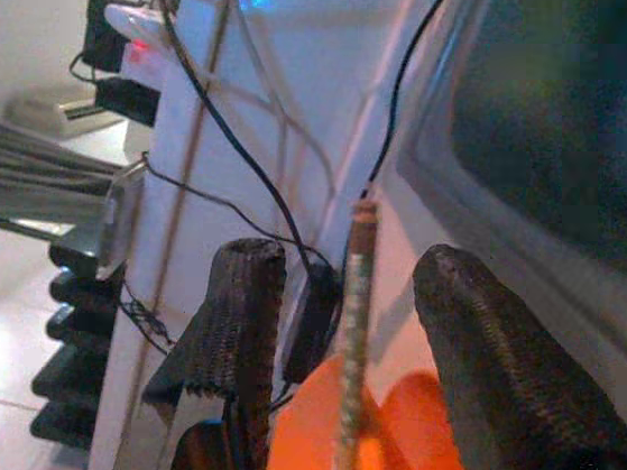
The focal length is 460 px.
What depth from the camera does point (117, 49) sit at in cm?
48.7

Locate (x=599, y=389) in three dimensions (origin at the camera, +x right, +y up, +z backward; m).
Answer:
(0.040, -0.022, -0.062)

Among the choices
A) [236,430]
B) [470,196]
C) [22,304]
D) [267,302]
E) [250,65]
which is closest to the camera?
[236,430]

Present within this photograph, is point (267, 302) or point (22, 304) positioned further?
point (22, 304)

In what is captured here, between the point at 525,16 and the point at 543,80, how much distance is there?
0.172 ft

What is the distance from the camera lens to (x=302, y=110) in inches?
18.14

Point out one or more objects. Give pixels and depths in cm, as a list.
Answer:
- thin stick (352, 332): 12.4 cm

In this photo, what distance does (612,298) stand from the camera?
0.144 m

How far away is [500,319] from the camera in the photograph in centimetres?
7.2

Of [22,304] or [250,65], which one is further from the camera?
[22,304]

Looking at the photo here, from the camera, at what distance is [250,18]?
41.5 cm

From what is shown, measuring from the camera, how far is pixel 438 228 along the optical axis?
0.995 feet

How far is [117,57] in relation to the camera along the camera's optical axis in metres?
0.492

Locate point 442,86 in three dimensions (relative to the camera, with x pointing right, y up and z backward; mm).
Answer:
(108, 124, -378)

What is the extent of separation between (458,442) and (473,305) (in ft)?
0.079

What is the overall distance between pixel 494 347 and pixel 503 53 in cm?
35.7

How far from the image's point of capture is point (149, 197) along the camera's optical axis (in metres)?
0.482

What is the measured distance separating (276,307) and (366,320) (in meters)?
0.036
